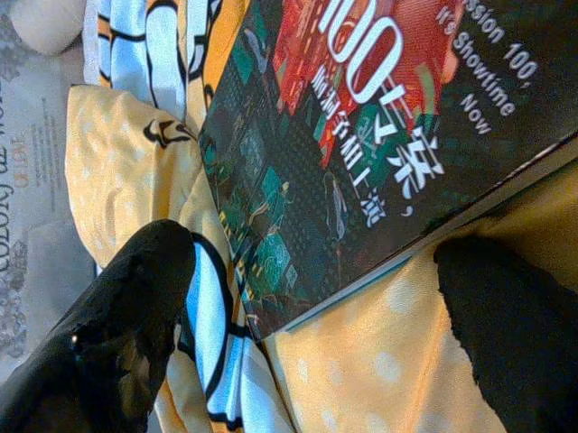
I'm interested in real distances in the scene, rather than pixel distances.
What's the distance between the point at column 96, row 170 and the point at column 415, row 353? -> 29.5 centimeters
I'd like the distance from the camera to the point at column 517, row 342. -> 6.8 centimeters
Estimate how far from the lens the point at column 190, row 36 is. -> 25.8 centimeters
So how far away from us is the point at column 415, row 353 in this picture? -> 11.1 centimeters
